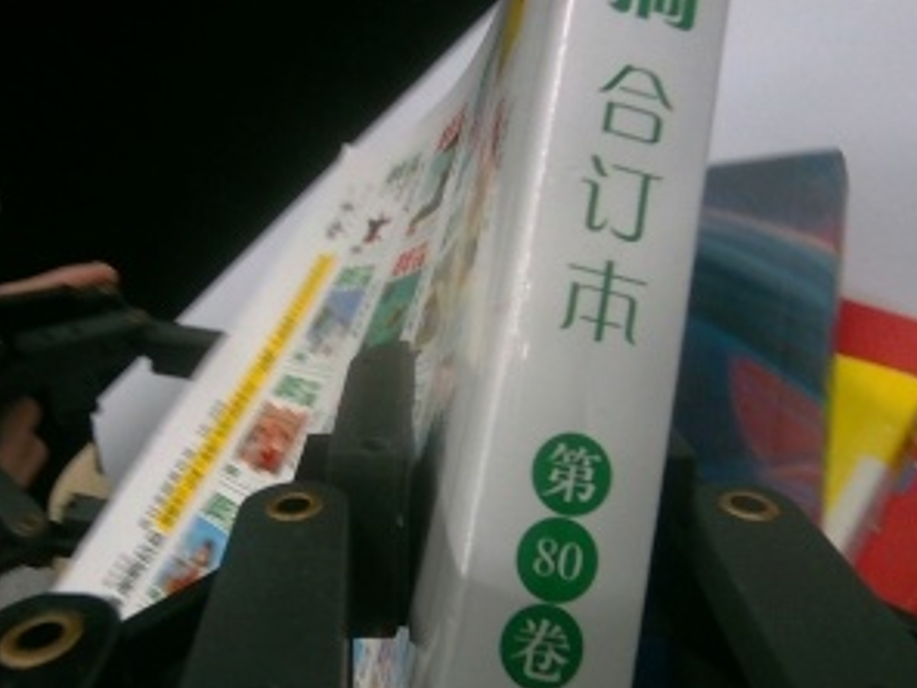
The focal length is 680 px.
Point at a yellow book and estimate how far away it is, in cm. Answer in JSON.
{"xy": [881, 398], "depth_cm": 14.0}
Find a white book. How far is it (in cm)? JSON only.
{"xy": [556, 314], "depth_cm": 6.5}
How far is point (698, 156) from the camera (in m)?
0.068
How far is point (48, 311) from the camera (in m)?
0.264
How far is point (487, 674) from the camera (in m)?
0.061
